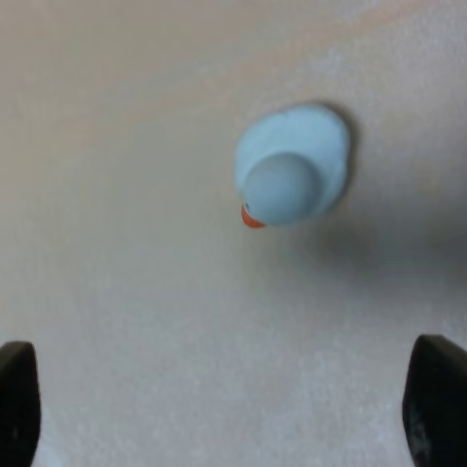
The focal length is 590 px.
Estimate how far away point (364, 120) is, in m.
0.26
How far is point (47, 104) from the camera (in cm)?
26.5
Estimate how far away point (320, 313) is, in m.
0.28
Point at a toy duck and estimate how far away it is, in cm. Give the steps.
Position in the image: (291, 170)
Edge pixels: (287, 109), (299, 220)
Size in the image = sqrt((299 - 287)^2 + (220 - 109)^2) = 112 px
Physical size: about 4.5 cm
Distance = focal length * physical size / size in the image = 590 * 4.5 / 112 = 23.7 cm
